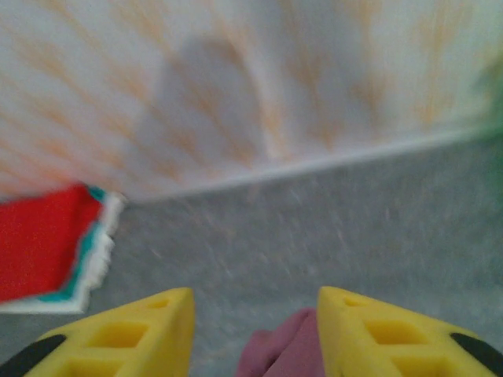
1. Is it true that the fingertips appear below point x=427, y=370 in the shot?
No
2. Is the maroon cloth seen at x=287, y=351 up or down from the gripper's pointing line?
Down
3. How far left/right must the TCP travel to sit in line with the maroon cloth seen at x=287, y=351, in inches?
1.4 inches right
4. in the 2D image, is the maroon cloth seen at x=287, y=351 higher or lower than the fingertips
Lower
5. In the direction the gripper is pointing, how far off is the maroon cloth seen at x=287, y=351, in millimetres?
Approximately 160 millimetres
